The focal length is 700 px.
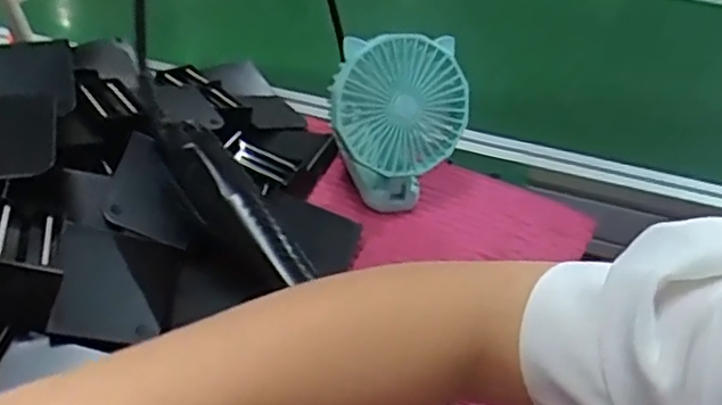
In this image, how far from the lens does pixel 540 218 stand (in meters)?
0.545

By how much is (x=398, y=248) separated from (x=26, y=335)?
25.0 centimetres

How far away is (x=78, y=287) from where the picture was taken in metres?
0.372

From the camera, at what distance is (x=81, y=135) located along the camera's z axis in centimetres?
47.9

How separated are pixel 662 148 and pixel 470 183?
97.8cm

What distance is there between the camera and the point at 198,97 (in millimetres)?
563

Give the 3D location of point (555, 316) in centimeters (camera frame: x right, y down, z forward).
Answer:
(8.3, 4.9, 30.0)

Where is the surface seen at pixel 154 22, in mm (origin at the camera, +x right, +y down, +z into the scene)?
(-486, -424, 1651)

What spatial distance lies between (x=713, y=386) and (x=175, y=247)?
308mm

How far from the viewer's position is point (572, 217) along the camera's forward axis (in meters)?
0.552

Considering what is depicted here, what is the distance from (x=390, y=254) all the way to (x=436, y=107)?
11.2cm

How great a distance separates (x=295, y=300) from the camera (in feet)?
1.046

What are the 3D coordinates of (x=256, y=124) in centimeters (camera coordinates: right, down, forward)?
(-8.9, -6.6, 59.7)

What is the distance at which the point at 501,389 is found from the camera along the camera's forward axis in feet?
1.097

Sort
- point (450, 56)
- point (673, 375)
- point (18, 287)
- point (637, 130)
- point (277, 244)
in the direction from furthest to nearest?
point (637, 130)
point (450, 56)
point (277, 244)
point (18, 287)
point (673, 375)

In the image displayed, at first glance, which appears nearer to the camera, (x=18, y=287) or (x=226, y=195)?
(x=18, y=287)

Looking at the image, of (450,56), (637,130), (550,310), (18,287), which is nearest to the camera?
(550,310)

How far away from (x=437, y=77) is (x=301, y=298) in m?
0.243

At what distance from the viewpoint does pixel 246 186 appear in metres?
0.426

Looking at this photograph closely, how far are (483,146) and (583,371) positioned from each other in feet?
1.242

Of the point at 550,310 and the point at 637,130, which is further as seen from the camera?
the point at 637,130

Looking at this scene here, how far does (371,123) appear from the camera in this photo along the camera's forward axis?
0.496 metres

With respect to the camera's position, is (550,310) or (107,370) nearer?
(107,370)
